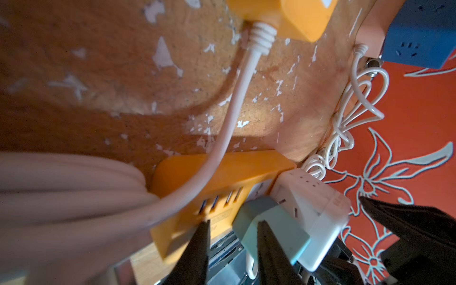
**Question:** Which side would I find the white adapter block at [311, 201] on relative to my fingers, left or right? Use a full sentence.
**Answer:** With the gripper as reference, the white adapter block sits to the right.

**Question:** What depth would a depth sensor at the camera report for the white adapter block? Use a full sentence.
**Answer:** From the viewpoint of this photo, the white adapter block is 129 mm away.

